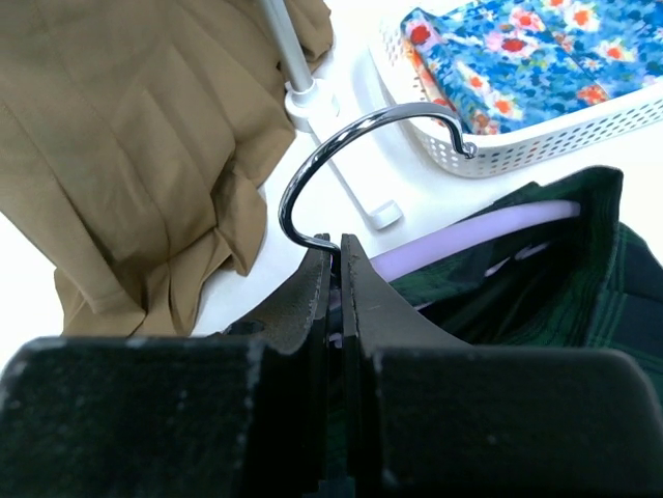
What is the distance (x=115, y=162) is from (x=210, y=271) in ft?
0.449

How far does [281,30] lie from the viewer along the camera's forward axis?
0.371 meters

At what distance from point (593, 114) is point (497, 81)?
0.100 meters

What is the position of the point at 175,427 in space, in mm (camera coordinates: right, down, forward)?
(-13, 18, 36)

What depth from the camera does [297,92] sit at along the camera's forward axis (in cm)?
42.9

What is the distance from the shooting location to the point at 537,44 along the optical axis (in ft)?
1.307

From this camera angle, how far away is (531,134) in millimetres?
306

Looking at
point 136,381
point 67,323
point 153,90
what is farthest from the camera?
point 67,323

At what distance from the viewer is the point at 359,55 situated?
0.514m

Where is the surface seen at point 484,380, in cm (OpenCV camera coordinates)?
(1.5, 1.4, 3.7)

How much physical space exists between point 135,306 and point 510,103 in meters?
0.373

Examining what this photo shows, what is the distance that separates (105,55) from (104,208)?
95 millimetres

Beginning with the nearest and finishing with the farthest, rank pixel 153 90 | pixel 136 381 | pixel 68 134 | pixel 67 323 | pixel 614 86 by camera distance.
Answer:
1. pixel 136 381
2. pixel 68 134
3. pixel 153 90
4. pixel 614 86
5. pixel 67 323

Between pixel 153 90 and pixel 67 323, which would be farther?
pixel 67 323

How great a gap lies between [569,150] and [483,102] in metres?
0.089

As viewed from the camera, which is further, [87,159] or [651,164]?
[651,164]

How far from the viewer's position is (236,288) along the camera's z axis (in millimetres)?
389

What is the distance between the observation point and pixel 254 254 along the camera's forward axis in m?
0.389

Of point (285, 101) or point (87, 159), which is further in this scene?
point (285, 101)

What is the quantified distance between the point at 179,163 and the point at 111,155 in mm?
62

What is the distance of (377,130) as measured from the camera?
1.460 feet

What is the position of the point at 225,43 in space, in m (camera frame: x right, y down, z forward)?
(-0.092, -0.173, 0.387)

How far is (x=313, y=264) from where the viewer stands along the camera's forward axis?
0.118 meters
